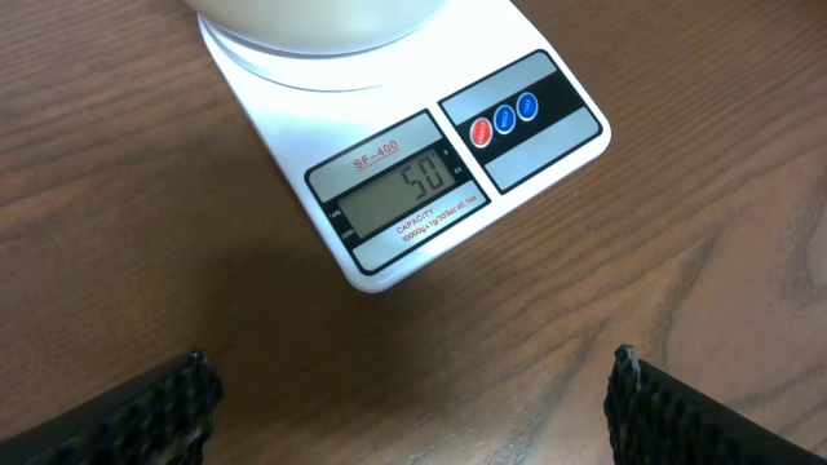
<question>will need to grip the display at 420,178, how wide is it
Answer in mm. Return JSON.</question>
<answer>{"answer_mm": 20}</answer>
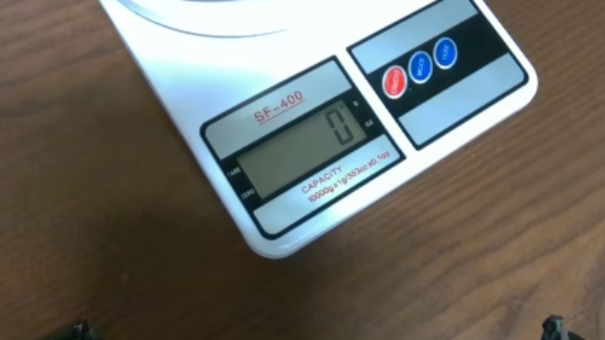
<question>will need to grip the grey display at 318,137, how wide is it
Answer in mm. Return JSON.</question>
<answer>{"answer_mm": 20}</answer>
